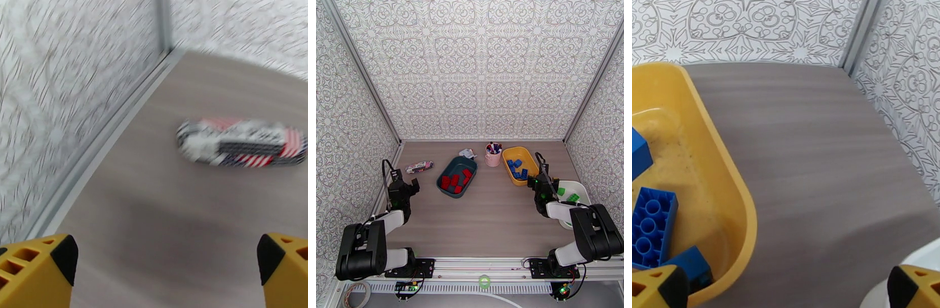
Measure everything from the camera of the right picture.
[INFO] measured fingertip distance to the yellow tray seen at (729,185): 7.7 centimeters
